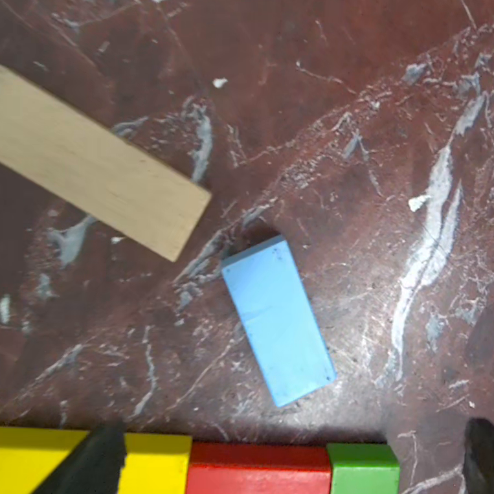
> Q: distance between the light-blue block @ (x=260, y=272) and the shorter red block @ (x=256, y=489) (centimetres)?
approx 8.6 cm
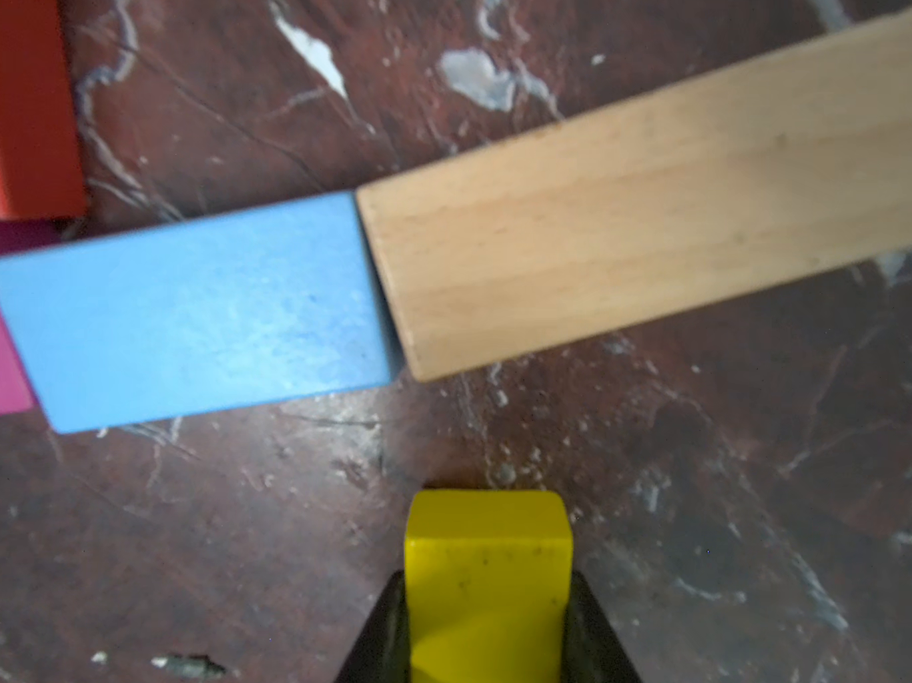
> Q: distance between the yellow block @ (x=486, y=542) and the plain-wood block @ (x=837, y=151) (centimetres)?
approx 7.7 cm
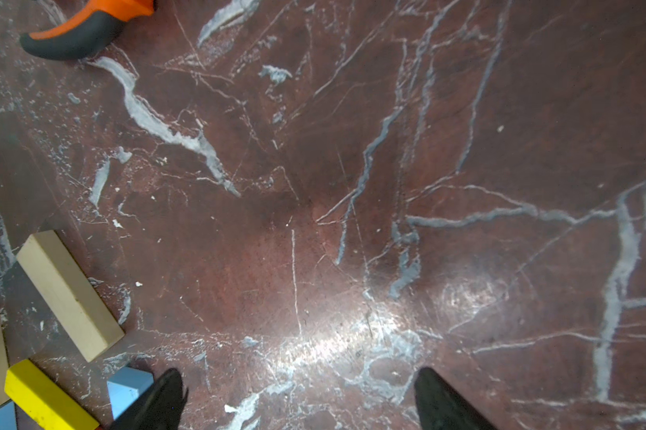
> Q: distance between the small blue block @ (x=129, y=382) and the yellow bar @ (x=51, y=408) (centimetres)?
approx 10.0 cm
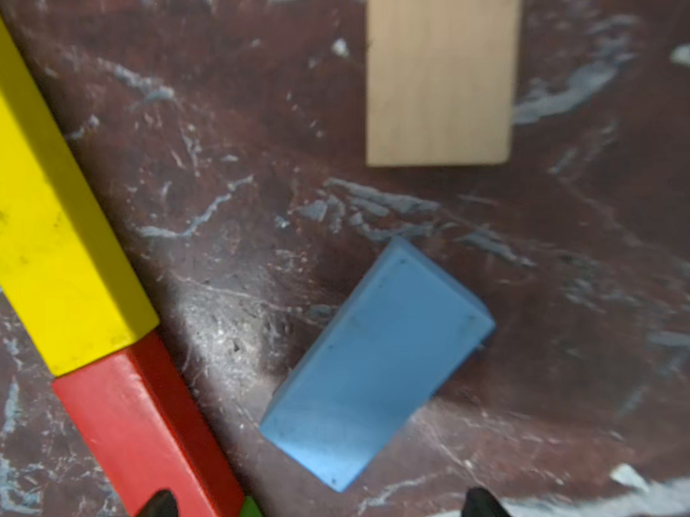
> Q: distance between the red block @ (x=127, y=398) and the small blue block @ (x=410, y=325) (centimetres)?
approx 8.0 cm
